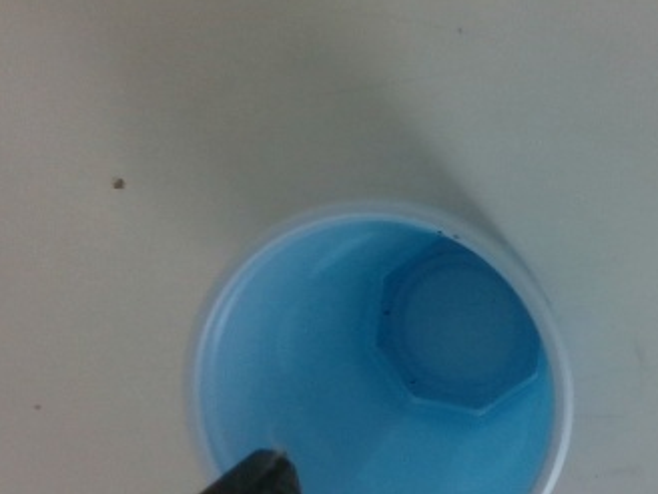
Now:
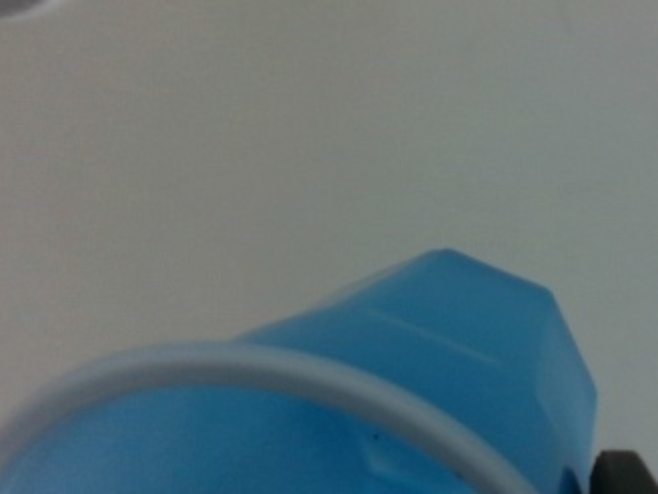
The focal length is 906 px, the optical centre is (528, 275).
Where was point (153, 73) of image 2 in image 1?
out of view
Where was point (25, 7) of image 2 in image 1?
out of view
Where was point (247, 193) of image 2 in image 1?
out of view
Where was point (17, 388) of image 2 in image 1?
out of view
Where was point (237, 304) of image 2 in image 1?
out of view
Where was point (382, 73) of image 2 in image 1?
out of view
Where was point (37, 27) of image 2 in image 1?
out of view
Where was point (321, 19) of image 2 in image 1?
out of view
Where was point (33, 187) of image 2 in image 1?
out of view
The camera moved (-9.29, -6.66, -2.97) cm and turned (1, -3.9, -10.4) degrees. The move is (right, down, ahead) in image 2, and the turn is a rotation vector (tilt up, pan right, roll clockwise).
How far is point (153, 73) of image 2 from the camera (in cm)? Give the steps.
In image 1: out of view, so can't triangulate
Depth by eye ≈ 29.4 cm
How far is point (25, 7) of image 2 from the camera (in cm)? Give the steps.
In image 1: out of view, so can't triangulate
Depth by eye ≈ 29.2 cm
